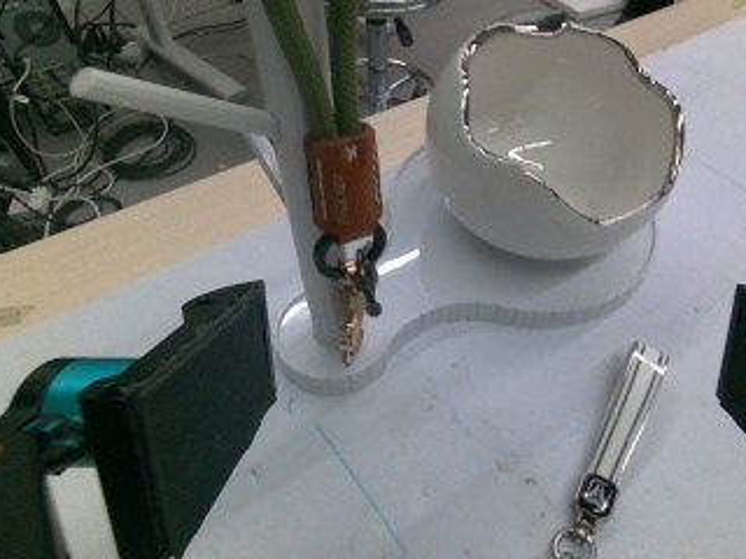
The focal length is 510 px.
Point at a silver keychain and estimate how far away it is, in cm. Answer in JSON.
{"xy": [639, 383], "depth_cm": 23.7}
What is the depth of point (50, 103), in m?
1.219
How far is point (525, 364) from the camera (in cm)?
26.1
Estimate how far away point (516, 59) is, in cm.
26.8
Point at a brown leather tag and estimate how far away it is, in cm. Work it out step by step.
Position in the image: (343, 164)
Opposite edges: (314, 188), (379, 180)
Span in the image = √((379 − 314)² + (188 − 180)²) = 65 px
Real span ≈ 2.0 cm
Distance = focal length × real span ÷ span in the image = 510 × 2.0 ÷ 65 = 15.7 cm
